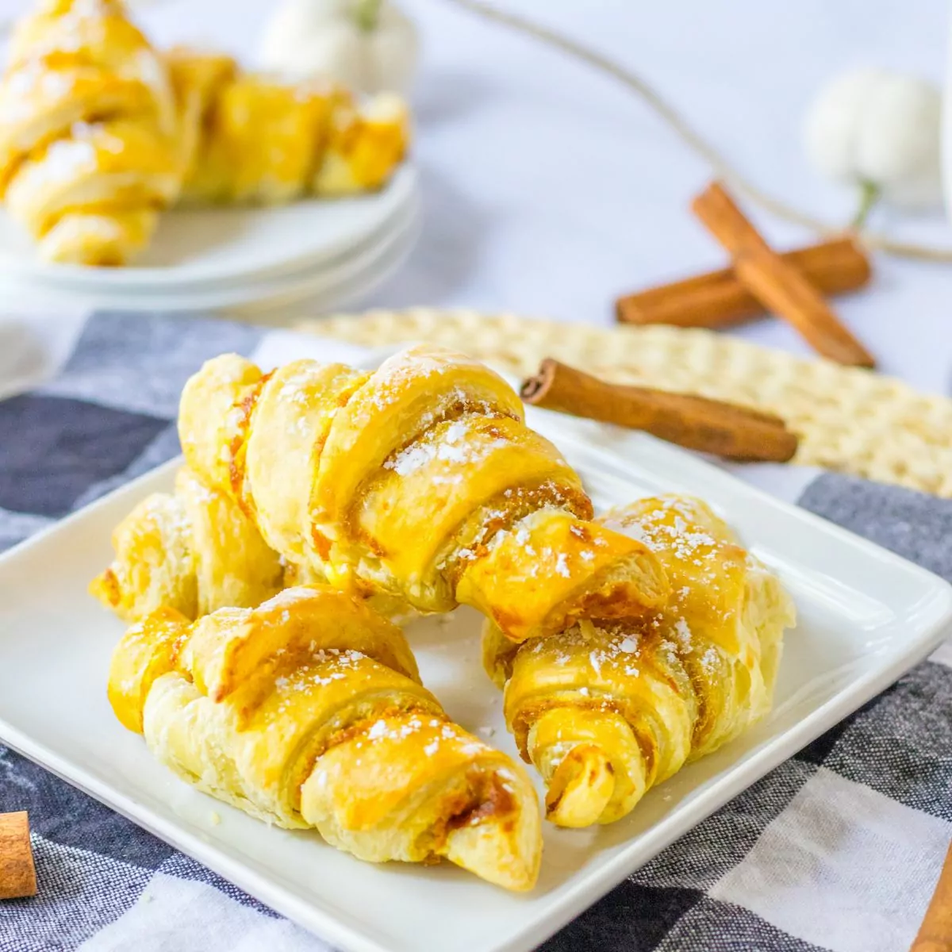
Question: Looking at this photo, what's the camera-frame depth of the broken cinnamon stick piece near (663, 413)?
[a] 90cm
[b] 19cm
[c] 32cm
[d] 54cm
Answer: d

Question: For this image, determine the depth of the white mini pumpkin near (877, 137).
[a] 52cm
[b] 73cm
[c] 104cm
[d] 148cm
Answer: b

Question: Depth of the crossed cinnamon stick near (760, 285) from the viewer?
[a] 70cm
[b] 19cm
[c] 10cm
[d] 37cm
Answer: a

